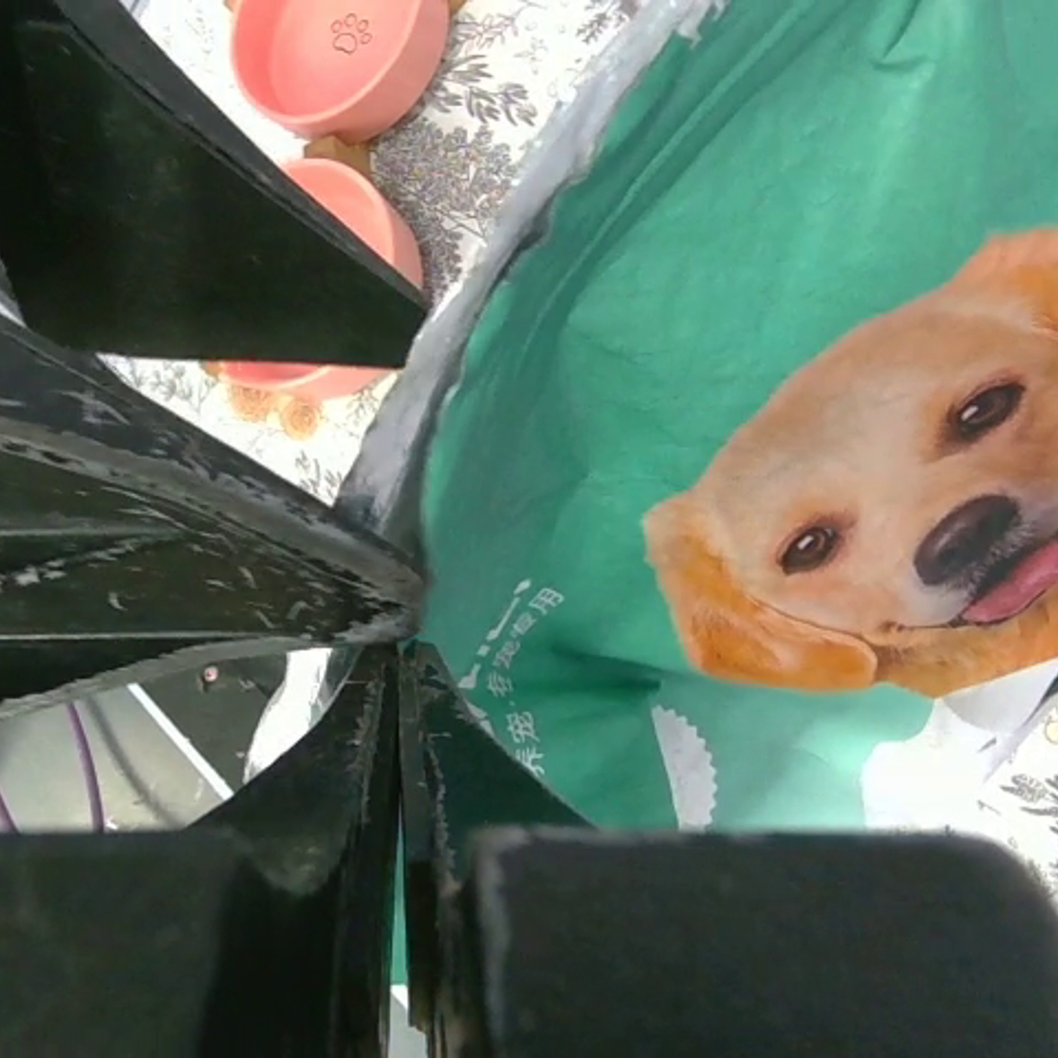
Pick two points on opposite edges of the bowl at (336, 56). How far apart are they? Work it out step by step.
Actual span ≈ 11.7 cm
Opposite edges: (236, 71), (435, 71)
Span in pixels = 435 - 236 = 199 px
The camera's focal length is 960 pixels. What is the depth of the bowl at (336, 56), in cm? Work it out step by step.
Distance from the camera = focal length * actual span / span in pixels = 960 * 11.7 / 199 = 56.4 cm
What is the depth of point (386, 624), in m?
0.132
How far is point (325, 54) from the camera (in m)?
0.553
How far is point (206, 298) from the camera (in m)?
0.165
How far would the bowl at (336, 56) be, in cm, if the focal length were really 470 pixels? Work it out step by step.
Distance from the camera = focal length * actual span / span in pixels = 470 * 11.7 / 199 = 27.6 cm
